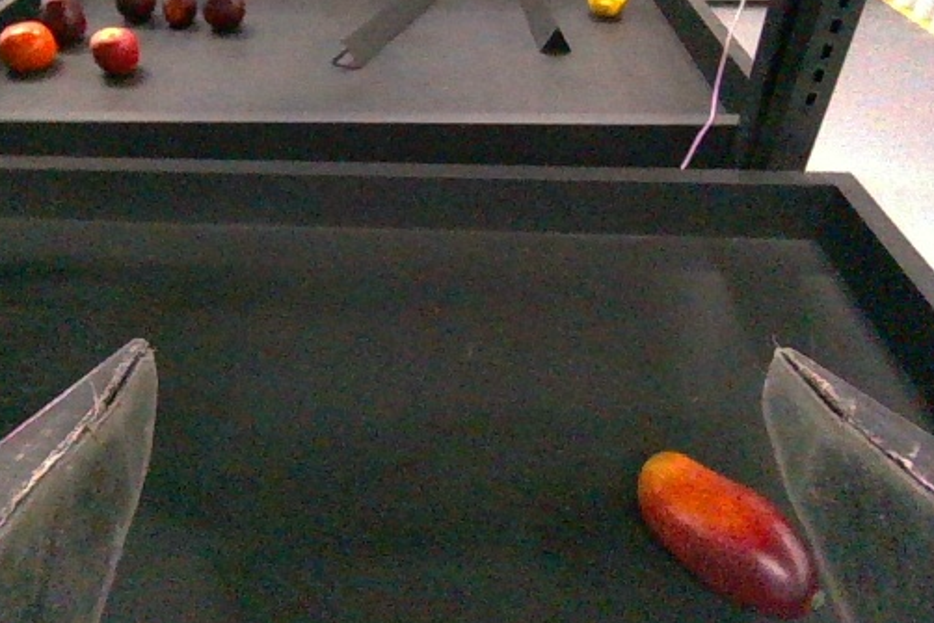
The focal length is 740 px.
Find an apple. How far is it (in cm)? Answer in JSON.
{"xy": [114, 47], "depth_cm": 115.4}
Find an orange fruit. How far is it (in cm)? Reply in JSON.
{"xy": [28, 47], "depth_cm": 119.0}
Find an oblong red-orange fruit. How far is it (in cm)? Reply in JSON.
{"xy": [719, 527], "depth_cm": 46.6}
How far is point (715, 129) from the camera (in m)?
0.824
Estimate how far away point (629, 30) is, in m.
1.244
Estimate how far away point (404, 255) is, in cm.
78.1
